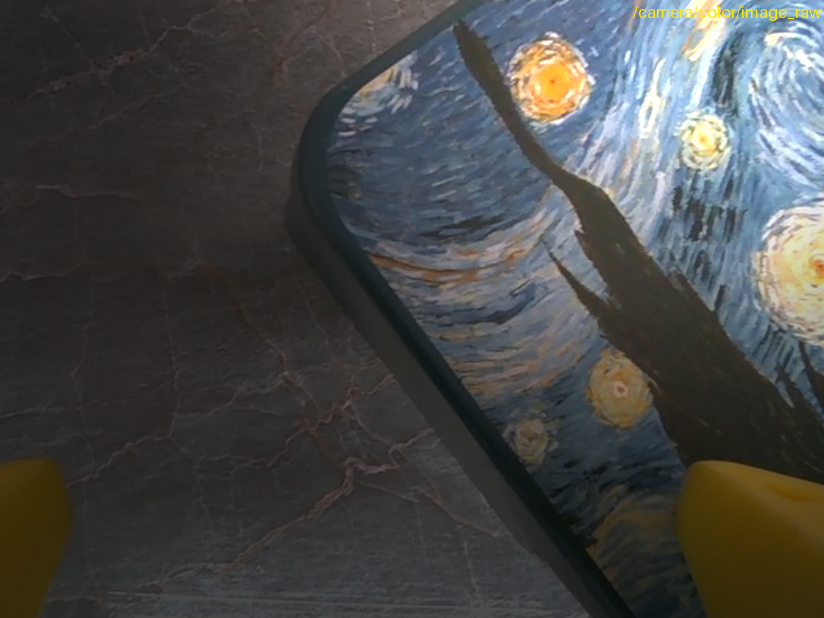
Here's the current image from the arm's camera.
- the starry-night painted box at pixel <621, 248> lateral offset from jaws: Right 3.8 cm.
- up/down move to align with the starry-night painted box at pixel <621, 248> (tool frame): Up 3.4 cm.
